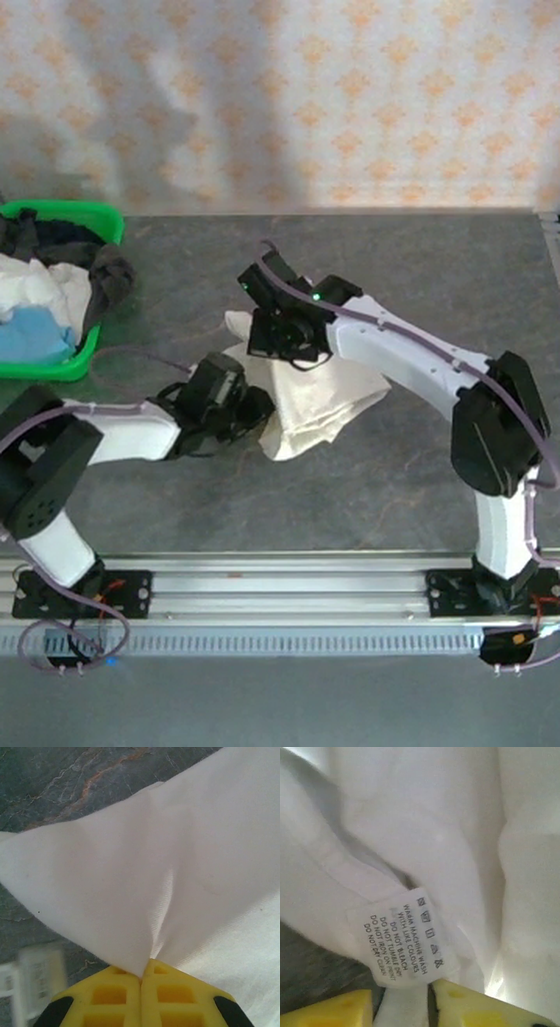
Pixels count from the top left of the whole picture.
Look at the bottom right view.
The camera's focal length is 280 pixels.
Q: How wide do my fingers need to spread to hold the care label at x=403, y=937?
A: 2.6 centimeters
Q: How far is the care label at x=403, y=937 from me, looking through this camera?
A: 9.4 centimeters
